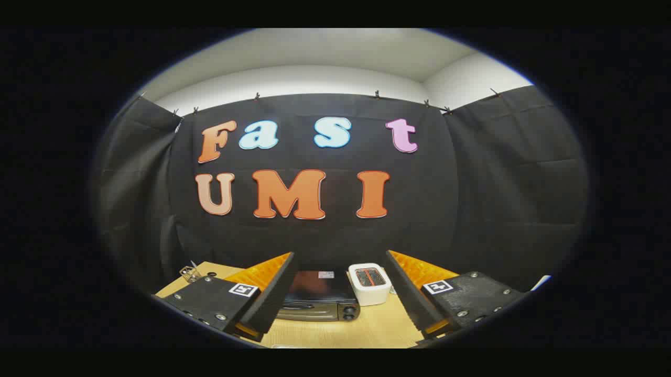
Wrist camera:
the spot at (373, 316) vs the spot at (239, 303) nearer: The spot at (239, 303)
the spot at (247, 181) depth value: 868 mm
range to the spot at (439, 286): 70 mm
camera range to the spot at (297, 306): 415 mm
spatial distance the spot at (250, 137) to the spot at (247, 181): 302 mm
